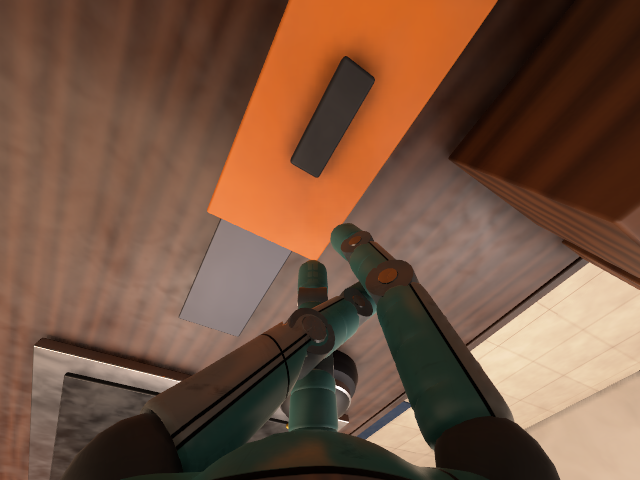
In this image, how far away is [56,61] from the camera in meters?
0.17

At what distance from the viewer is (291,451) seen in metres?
0.03

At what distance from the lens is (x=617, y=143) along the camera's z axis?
0.368 ft

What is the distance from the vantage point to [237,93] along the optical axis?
0.620 ft

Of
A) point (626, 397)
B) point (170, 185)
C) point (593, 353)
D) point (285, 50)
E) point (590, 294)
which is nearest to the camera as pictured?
point (285, 50)

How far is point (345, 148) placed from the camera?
0.482 feet

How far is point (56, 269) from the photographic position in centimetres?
26.1

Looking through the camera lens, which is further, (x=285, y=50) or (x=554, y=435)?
(x=554, y=435)

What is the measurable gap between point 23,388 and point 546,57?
735 mm

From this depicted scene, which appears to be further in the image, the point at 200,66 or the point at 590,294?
the point at 590,294

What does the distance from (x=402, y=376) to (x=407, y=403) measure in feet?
8.91

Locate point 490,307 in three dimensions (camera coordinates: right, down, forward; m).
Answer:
(0.233, 0.092, 0.324)

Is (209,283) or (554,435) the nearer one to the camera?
(209,283)

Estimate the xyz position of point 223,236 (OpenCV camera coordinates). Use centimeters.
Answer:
(-9.4, -0.3, 23.2)

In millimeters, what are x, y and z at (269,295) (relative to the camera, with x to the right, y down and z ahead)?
(-63, 69, 294)

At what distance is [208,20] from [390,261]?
20.8 centimetres

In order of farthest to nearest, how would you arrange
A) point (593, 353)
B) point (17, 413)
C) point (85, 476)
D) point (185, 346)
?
point (593, 353)
point (17, 413)
point (185, 346)
point (85, 476)

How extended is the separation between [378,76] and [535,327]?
2.40 metres

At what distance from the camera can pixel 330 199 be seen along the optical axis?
16.3cm

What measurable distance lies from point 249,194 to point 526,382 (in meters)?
3.07

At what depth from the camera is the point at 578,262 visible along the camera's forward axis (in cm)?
28.9

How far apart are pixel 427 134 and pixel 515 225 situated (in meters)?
0.15

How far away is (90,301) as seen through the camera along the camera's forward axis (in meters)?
0.28
